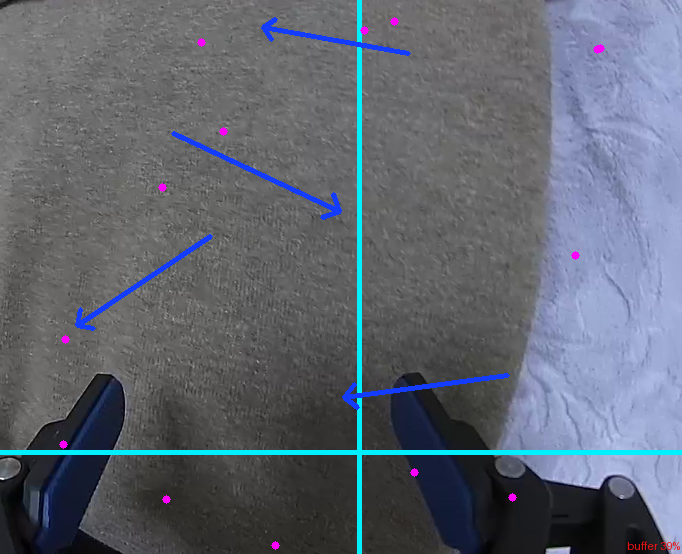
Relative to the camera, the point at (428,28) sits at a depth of 0.133 m.
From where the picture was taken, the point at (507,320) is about 0.140 m away.
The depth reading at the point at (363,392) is 0.146 m.
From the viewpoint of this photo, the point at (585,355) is 0.139 m away.
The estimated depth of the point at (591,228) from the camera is 0.136 m.
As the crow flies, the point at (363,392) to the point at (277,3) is 0.145 m.
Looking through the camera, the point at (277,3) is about 0.134 m away.
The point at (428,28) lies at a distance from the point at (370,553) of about 0.203 m.
